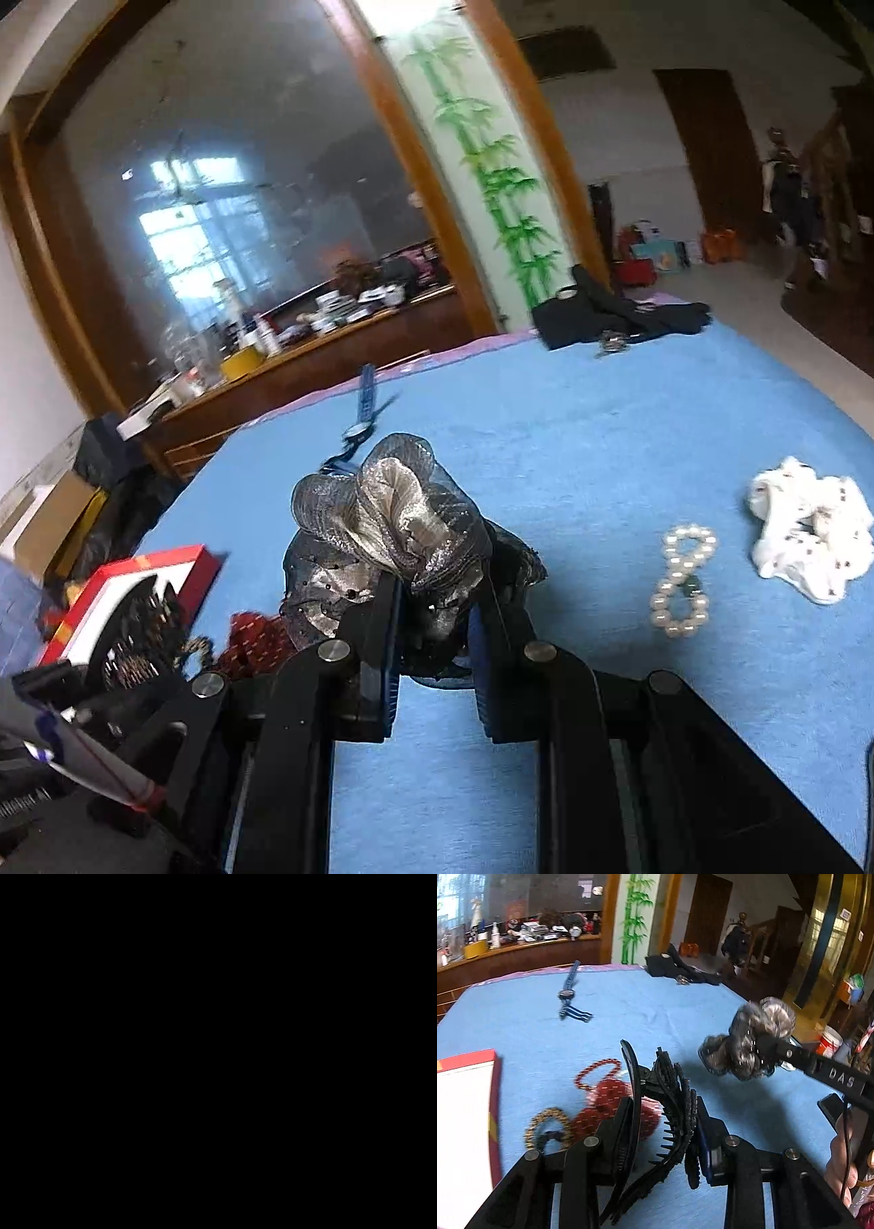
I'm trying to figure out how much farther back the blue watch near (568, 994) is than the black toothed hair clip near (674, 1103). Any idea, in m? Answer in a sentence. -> The range offset of the blue watch near (568, 994) beyond the black toothed hair clip near (674, 1103) is 0.309 metres.
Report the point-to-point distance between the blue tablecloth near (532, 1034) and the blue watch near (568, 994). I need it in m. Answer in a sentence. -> Between the blue tablecloth near (532, 1034) and the blue watch near (568, 994), the distance is 0.149 metres.
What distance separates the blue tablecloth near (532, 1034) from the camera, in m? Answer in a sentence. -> Looking through the camera, the blue tablecloth near (532, 1034) is about 0.314 metres away.
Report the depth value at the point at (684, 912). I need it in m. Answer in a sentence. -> The z-distance from the camera to the point at (684, 912) is 3.566 metres.
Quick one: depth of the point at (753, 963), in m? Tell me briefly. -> The depth of the point at (753, 963) is 2.679 metres.
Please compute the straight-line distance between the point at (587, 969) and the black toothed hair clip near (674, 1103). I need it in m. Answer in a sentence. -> The distance from the point at (587, 969) to the black toothed hair clip near (674, 1103) is 0.590 metres.
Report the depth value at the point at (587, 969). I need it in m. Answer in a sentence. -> From where the picture was taken, the point at (587, 969) is about 0.577 metres away.
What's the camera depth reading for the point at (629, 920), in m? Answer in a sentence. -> From the viewpoint of this photo, the point at (629, 920) is 0.791 metres away.
